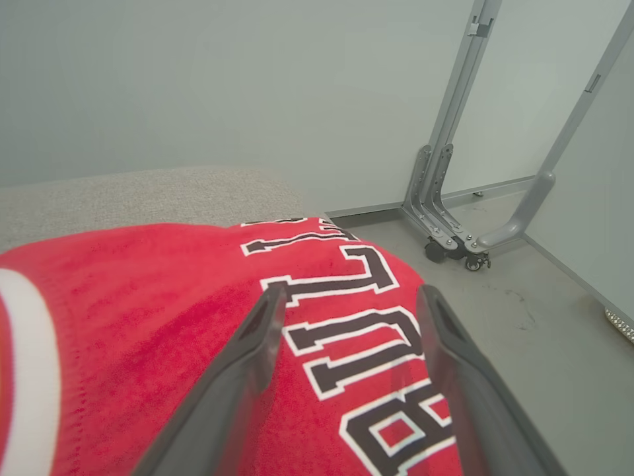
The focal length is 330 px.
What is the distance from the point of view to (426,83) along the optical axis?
694 mm

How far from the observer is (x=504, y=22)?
66.2 cm

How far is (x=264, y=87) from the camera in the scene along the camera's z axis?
0.602 m

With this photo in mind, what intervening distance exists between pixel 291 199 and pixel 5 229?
21.7 cm

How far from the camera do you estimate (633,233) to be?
537 millimetres

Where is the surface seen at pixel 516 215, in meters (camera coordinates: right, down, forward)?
(0.469, -0.055, 0.732)

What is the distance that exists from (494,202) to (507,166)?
4.48 inches

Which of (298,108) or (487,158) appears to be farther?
(487,158)

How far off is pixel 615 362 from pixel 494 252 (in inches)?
13.70

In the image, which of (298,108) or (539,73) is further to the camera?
(539,73)

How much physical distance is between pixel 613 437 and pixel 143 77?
95.0 cm

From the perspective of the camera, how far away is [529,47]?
72.5 cm

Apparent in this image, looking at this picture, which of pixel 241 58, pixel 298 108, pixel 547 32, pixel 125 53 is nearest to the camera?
pixel 125 53

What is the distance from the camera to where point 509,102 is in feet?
2.644

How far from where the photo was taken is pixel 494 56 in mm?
705

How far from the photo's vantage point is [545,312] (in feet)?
2.208

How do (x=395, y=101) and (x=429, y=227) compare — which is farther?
(x=429, y=227)

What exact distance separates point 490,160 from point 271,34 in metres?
0.689

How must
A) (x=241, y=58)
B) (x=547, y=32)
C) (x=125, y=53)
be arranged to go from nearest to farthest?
1. (x=125, y=53)
2. (x=241, y=58)
3. (x=547, y=32)

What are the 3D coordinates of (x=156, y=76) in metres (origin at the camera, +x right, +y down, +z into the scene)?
(-0.246, -0.248, 0.536)

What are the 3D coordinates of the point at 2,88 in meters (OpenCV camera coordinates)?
(-0.428, -0.202, 0.471)

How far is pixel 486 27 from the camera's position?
2.118 feet

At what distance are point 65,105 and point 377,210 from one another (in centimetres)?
65.5
